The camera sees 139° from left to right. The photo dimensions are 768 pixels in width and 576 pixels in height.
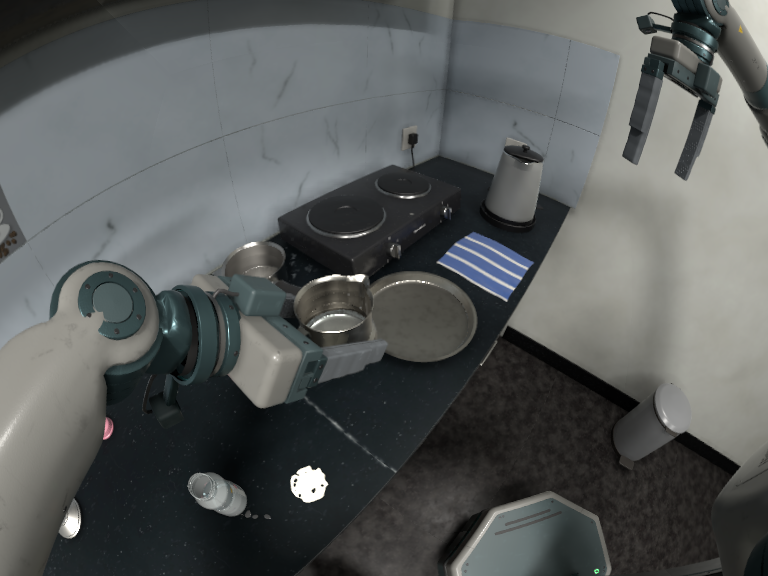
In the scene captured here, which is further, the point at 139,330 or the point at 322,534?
the point at 322,534

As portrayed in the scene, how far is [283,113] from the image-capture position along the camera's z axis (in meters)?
0.630

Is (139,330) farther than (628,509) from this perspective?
No

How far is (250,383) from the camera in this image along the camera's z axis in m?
0.194

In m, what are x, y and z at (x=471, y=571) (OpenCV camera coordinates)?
(0.255, 0.825, 0.632)

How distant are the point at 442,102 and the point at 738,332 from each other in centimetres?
156.4

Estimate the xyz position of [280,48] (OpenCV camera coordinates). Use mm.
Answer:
(-225, -521, 523)

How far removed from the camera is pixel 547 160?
3.226 feet

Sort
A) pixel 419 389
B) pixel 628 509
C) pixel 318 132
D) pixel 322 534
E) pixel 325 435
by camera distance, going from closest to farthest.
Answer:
pixel 322 534
pixel 325 435
pixel 419 389
pixel 318 132
pixel 628 509

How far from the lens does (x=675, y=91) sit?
535mm

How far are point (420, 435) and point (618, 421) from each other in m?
1.399

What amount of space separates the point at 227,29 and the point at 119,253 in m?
0.487

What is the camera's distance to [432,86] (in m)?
1.003

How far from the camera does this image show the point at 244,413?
0.447 metres

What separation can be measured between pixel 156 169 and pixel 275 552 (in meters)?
0.664

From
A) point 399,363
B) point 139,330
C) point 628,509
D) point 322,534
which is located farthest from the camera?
point 628,509

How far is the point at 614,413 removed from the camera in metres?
1.237

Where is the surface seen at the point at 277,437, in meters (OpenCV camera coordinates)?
(-0.162, 0.227, 0.424)

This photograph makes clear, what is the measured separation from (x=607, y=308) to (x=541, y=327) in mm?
362

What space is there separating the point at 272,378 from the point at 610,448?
1.640 metres

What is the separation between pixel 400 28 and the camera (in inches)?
28.82

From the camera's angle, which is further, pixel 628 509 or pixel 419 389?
pixel 628 509

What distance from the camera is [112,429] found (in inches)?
14.81
